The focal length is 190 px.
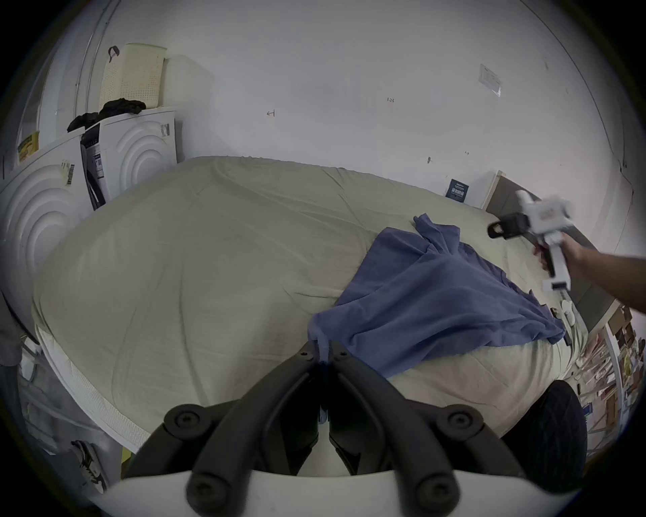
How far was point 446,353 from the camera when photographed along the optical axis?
206mm

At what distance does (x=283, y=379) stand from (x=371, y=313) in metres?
0.176

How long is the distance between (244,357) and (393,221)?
467mm

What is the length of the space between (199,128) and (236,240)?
113.8 centimetres

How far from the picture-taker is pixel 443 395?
164 millimetres

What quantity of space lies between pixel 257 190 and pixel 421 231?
1.554ft

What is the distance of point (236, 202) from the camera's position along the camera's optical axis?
43.6cm

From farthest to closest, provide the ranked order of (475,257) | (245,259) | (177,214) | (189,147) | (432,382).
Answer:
(189,147) → (475,257) → (177,214) → (245,259) → (432,382)

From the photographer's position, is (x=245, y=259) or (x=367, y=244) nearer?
(x=245, y=259)

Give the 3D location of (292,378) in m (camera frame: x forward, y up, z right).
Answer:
(0.070, -0.050, -0.013)

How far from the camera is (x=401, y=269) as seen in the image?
321 mm

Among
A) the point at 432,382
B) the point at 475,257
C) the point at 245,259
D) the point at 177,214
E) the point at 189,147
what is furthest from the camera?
the point at 189,147

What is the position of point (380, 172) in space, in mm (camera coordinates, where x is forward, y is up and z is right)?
(1052, 529, 345)

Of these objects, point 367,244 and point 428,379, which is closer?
point 428,379

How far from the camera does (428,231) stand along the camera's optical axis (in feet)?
1.459

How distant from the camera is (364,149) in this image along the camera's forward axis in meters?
0.971

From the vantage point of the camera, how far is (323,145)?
0.964m

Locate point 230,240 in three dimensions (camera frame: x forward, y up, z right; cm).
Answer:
(32.2, 3.5, -16.9)

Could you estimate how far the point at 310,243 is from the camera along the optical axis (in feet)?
1.158

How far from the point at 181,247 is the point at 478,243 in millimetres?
833

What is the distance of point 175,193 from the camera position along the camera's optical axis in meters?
0.444

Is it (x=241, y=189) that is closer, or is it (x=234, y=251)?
(x=234, y=251)

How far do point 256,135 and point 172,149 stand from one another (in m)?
0.537
